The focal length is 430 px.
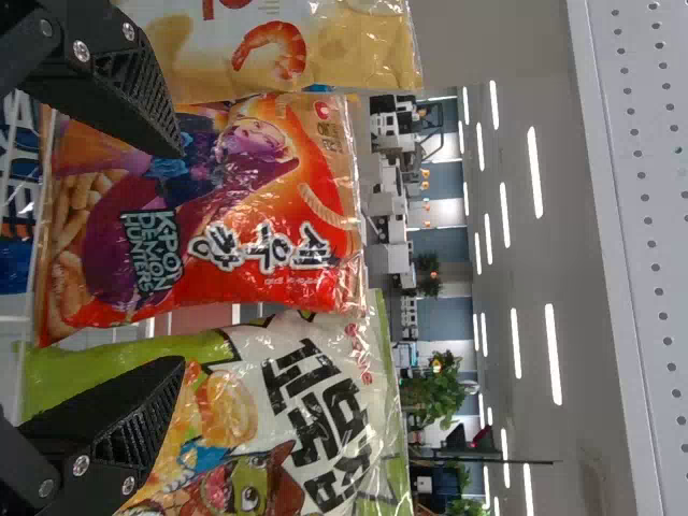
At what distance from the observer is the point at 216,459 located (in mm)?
252

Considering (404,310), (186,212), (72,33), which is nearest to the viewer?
(72,33)

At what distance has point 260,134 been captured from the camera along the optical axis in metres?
0.267

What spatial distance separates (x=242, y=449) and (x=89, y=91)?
0.219 meters

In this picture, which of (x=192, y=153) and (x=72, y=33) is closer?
(x=72, y=33)

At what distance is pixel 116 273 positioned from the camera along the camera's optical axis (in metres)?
0.249

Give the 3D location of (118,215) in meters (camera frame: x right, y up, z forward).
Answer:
(-0.133, 0.023, 0.244)

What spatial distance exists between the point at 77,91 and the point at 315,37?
0.180 metres

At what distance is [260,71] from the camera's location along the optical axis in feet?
0.890

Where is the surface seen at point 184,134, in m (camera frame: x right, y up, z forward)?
(-0.100, 0.073, 0.256)

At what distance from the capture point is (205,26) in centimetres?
26.9

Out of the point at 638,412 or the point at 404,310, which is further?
the point at 404,310

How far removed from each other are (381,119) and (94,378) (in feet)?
26.046

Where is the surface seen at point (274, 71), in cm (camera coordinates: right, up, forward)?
(-4.7, 11.8, 27.0)

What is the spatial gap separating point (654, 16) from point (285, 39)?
273 mm

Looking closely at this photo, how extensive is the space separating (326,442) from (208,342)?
10.0 cm

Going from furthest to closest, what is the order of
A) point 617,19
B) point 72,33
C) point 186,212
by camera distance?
point 617,19
point 186,212
point 72,33

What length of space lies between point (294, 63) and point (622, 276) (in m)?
0.257

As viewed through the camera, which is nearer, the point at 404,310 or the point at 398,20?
the point at 398,20

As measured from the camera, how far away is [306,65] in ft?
0.868

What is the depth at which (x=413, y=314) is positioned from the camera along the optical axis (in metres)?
8.487

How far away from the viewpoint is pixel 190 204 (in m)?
0.249

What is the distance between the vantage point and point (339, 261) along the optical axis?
0.912ft
